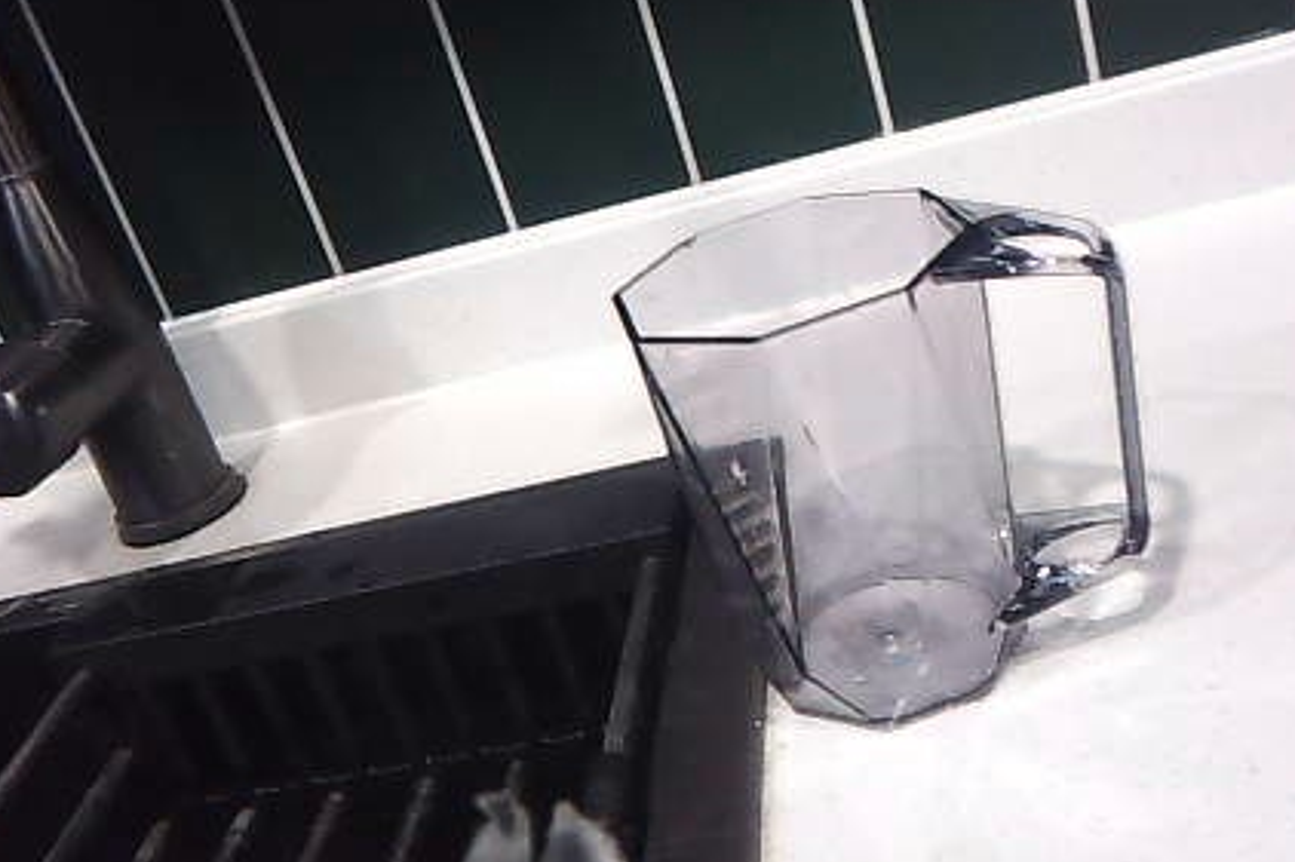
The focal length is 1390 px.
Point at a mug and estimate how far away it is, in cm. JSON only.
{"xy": [860, 477], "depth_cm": 28.3}
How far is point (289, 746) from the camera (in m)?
0.457
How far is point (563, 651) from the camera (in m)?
0.430
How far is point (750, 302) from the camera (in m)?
0.316
